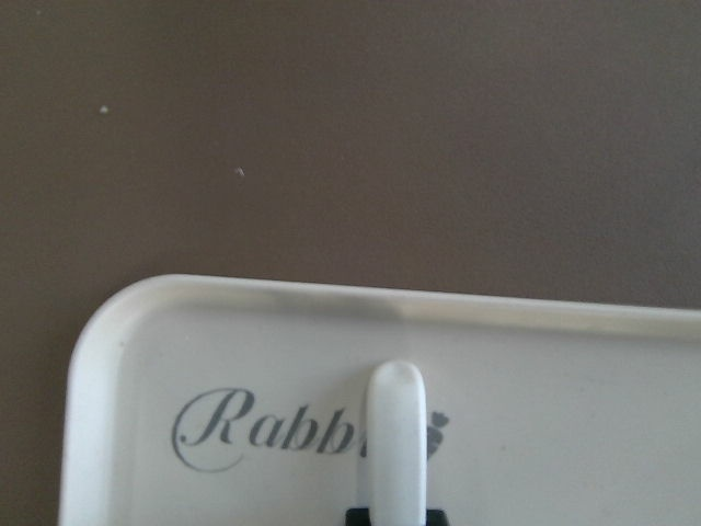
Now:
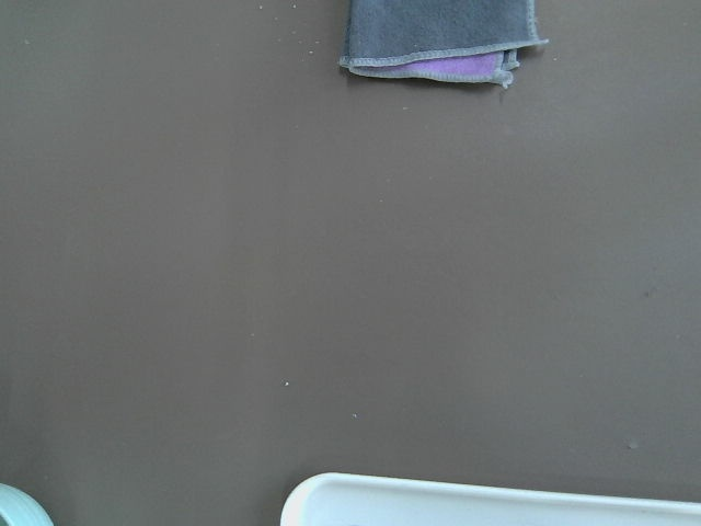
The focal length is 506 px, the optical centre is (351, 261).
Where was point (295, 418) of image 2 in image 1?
[146, 180]
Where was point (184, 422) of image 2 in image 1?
out of view
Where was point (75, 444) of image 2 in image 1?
out of view
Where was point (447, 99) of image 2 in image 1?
out of view
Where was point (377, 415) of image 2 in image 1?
[316, 172]
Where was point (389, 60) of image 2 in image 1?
out of view
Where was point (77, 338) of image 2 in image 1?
out of view
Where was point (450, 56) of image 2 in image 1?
out of view
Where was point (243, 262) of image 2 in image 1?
out of view
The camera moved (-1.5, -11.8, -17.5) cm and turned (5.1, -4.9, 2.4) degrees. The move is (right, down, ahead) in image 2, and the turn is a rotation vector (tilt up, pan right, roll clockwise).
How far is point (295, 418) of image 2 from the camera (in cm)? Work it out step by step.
Same point in image 1: (146, 180)
Lens distortion: small
Corrected for the turn = (146, 180) rotated by (-5.1, 4.9, -2.4) degrees = (194, 235)
Disparity in y = 235 - 418 = -183 px
Pixels from centre = 235 - 261 = -26 px
Depth = (focal length * move down - pixels from centre * move ahead) / disparity = (506 * (-11.8) - (-26) * (-17.5)) / (-183) = (-5970.8 - 455) / (-183) = -6425.8 / (-183) = 35.1 cm
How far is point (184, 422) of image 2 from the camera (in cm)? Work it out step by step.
Same point in image 1: out of view, so can't triangulate
Depth by eye ~ 36.5 cm
